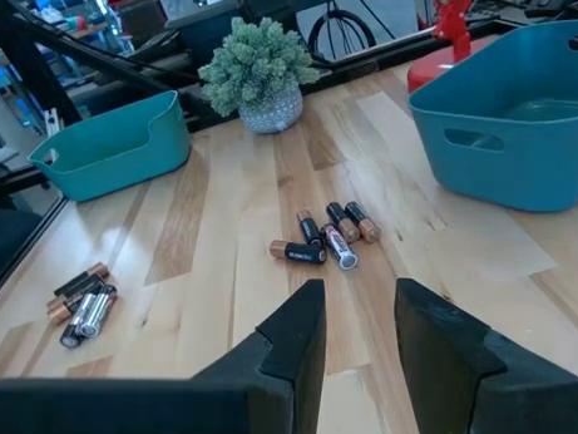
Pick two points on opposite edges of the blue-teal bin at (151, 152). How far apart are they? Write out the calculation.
Actual size ≈ 19.4 cm
Edge pixels: (45, 174), (184, 125)
Size in the image = √((184 - 45)² + (174 - 125)²) = 147 px
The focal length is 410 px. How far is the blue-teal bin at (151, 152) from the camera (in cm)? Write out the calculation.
Distance from the camera = focal length × actual size / size in the image = 410 × 19.4 / 147 = 54.1 cm
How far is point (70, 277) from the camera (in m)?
0.419
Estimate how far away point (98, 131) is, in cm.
63.2
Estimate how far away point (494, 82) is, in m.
0.405
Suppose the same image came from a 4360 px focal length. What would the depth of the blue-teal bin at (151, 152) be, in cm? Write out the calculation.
Distance from the camera = focal length × actual size / size in the image = 4360 × 19.4 / 147 = 575.4 cm
